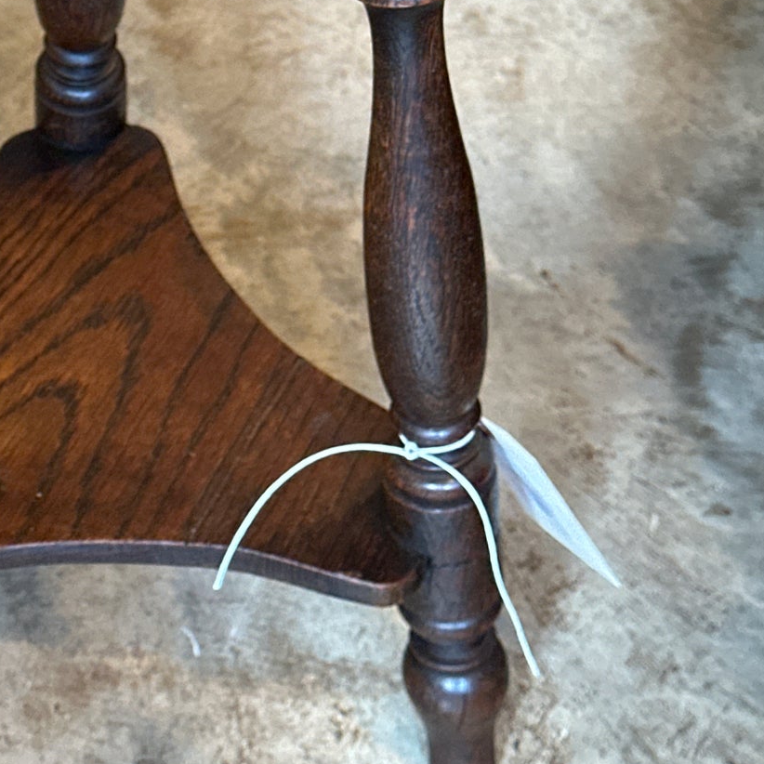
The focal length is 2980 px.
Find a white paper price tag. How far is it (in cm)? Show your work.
Position in the image: (543, 500)
Edge pixels: (481, 418), (617, 587)
Apparent span = √((617 − 481)² + (587 − 418)²) = 217 px
Real span ≈ 6.6 cm
Depth = focal length × real span ÷ apparent span = 2980 × 6.6 ÷ 217 = 90.6 cm
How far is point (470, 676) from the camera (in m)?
0.910
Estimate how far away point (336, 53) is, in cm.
121.9
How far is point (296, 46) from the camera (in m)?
1.222
